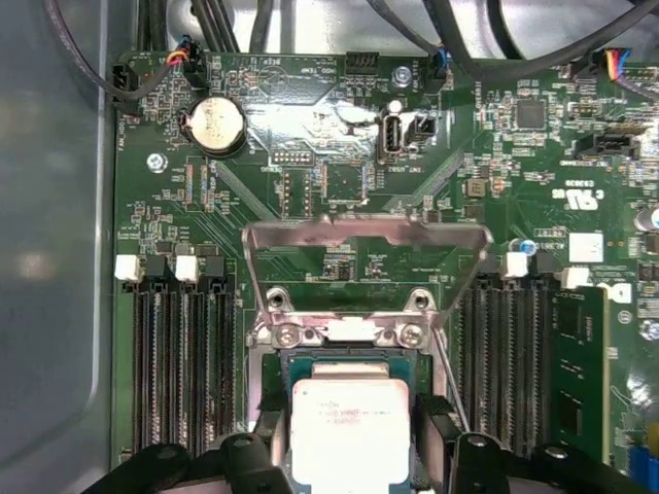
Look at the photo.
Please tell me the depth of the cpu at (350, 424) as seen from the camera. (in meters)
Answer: 0.149 meters
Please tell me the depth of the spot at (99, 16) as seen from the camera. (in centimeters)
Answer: 14.9 centimeters
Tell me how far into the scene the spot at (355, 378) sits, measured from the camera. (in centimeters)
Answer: 15.1 centimeters
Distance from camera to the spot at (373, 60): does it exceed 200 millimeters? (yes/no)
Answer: no
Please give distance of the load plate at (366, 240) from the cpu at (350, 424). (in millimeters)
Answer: 69 millimeters
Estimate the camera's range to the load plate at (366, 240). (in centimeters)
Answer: 16.0 centimeters
